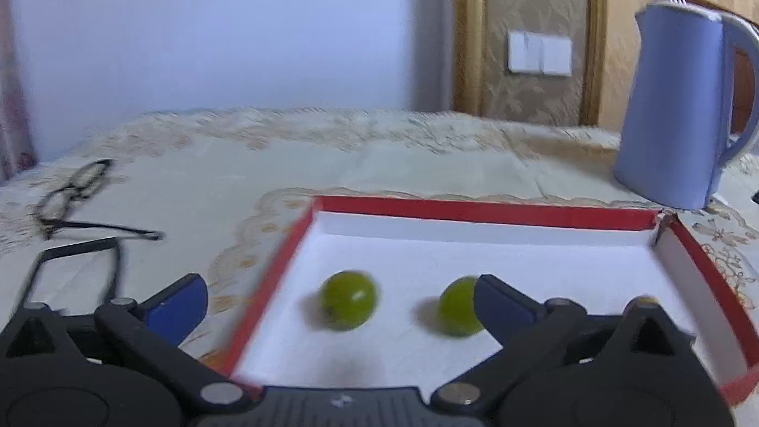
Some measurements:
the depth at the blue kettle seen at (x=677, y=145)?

Measured from the camera, the blue kettle seen at (x=677, y=145) is 33.2 centimetres away.

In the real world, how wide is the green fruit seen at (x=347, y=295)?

The green fruit seen at (x=347, y=295) has a width of 3.2 centimetres.

